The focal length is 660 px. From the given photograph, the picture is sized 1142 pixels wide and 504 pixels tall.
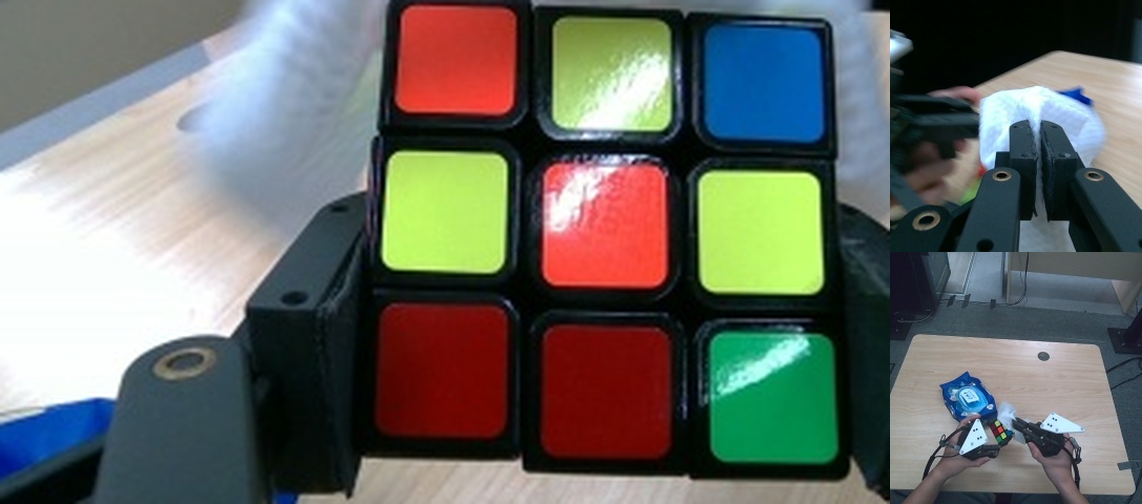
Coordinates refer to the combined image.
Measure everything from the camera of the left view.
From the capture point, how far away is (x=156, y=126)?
0.462 metres

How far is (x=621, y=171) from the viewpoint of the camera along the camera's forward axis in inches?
3.13

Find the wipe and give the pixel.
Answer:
[326, 59]

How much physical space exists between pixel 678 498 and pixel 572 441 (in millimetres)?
121

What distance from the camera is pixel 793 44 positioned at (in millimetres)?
77

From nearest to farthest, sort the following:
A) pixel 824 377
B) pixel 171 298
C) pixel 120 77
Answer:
pixel 824 377 < pixel 171 298 < pixel 120 77

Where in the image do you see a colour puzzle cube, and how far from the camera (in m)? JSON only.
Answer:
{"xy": [609, 253], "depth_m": 0.079}

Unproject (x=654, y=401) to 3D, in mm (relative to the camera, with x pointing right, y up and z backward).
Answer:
(25, -18, -76)

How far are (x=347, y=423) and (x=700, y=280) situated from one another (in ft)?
0.148

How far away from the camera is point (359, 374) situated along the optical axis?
8.2 centimetres

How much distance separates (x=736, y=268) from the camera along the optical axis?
7.6 centimetres

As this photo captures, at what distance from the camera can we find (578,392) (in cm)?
7.7

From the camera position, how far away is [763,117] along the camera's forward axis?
0.077m

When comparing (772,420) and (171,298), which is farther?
(171,298)

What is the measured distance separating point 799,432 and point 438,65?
6.1cm

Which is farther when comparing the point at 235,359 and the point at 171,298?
the point at 171,298

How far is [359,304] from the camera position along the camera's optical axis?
0.083 metres

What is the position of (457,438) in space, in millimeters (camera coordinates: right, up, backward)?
(2, -22, -79)

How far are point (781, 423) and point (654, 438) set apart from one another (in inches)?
0.58
